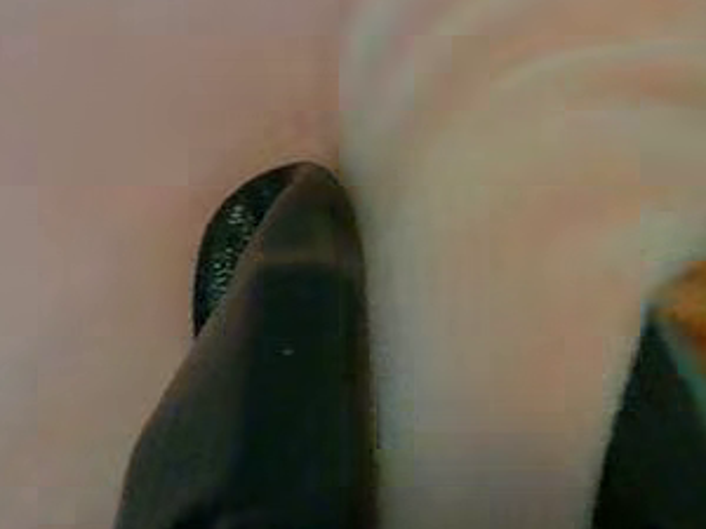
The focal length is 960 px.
Can you tell how far point (356, 410) is from the camera in mm? A rough figure will do. 58 millimeters.
How far into the scene is point (276, 64), counting from the camera in mm? A rough figure will do. 102 millimeters.
Please tell me the depth of point (132, 516) as seen from the camera. Give it in mm. A rough figure will do. 63 millimeters.
How far back from the lens is point (514, 367) in mm? A rough figure will do. 63 millimeters.
Depth estimate for point (144, 438), please. Give it in mm. A rough figure will do. 66 millimeters.
So how far is point (144, 438) from point (514, 367) in mm? A rough figure will do. 25 millimeters.
